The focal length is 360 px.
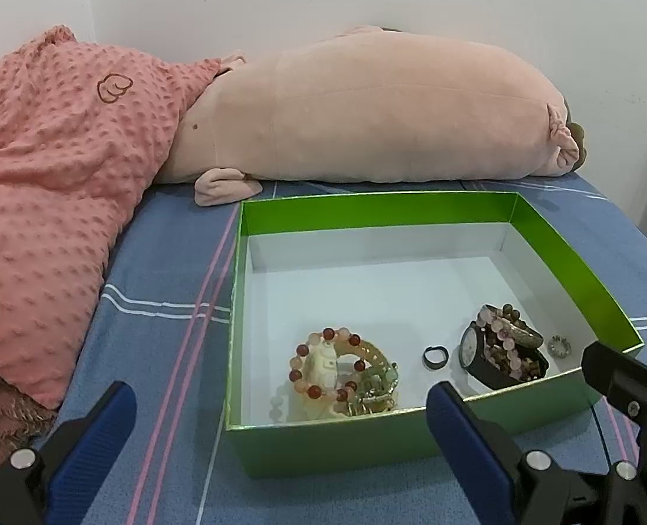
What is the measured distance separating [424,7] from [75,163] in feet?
2.073

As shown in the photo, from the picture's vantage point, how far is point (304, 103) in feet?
1.392

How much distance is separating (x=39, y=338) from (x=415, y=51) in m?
0.534

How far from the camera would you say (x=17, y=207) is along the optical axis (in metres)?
0.232

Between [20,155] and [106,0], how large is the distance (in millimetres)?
470

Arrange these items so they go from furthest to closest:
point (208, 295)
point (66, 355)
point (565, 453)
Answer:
1. point (208, 295)
2. point (66, 355)
3. point (565, 453)

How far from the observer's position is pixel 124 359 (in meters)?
0.249

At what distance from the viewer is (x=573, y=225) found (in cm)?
43.0

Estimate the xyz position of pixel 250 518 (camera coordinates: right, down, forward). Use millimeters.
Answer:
(-37, 145, 164)

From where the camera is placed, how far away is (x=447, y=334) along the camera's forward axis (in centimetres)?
27.8

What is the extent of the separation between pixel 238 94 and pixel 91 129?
198mm

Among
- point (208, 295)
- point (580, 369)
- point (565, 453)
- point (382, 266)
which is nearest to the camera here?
point (580, 369)

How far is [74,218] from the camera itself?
0.979 feet

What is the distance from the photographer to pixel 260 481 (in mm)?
184

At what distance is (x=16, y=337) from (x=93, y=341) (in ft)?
0.245

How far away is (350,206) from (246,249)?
97 millimetres

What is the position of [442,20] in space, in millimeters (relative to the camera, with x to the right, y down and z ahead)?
(239, -459, 550)

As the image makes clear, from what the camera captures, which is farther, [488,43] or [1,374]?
[488,43]

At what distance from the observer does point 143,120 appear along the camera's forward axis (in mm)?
382

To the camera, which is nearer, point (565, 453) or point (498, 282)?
point (565, 453)

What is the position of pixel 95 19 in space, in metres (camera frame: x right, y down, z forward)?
(-0.426, -0.497, 0.488)

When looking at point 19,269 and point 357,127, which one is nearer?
point 19,269

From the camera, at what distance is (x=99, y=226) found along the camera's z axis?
1.065ft
